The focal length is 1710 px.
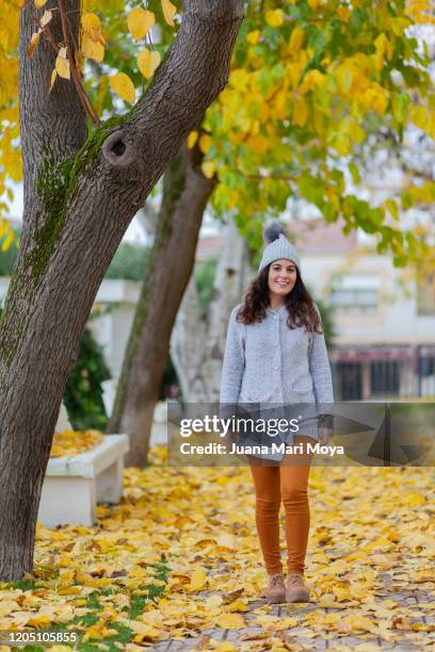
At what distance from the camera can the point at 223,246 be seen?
2502 centimetres

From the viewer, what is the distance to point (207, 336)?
23989mm

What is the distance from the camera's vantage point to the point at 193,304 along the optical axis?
24.0 meters

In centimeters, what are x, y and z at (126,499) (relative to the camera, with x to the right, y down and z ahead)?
(-78, 148, 1467)

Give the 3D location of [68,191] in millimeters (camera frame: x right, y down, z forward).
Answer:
(-799, -724, 9199)

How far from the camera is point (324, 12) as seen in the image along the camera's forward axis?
15.5 metres

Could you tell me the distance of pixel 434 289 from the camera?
60.7m

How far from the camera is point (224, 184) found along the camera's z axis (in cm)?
1631

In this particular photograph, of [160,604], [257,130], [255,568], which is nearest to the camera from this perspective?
[160,604]

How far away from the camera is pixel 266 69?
14386 mm

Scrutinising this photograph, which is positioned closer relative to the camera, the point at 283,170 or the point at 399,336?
the point at 283,170

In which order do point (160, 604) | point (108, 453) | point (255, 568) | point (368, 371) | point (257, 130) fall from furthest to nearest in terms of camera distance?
point (368, 371) → point (257, 130) → point (108, 453) → point (255, 568) → point (160, 604)

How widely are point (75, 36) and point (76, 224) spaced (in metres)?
1.41

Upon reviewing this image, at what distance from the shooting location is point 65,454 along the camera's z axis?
41.4 ft

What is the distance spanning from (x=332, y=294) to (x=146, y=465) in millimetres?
49199

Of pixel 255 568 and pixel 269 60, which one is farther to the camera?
pixel 269 60

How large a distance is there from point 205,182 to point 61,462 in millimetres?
5778

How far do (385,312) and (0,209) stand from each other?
56087 millimetres

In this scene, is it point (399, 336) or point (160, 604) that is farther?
point (399, 336)

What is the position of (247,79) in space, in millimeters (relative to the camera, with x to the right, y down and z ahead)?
(261, -2119, 14711)

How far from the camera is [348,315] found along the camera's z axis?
7052cm

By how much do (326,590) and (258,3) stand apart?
8.22m

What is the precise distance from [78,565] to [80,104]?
270cm
